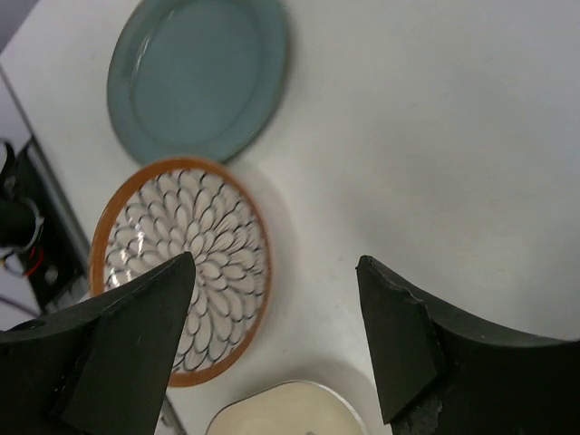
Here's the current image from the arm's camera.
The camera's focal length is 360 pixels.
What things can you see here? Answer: A teal plate, a petal-patterned plate, part of a cream-coloured item, a white surface, black gripper fingers and some dark items at the left edge.
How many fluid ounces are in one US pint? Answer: One US pint is 16 US fluid ounces.
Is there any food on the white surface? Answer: No, there isn't.
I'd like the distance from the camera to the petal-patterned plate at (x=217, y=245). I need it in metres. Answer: 0.338
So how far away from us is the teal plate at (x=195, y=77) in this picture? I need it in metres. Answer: 0.367
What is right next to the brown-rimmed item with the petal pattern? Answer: A plain teal plate is right next to it.
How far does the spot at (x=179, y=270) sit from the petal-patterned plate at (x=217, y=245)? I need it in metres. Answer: 0.208
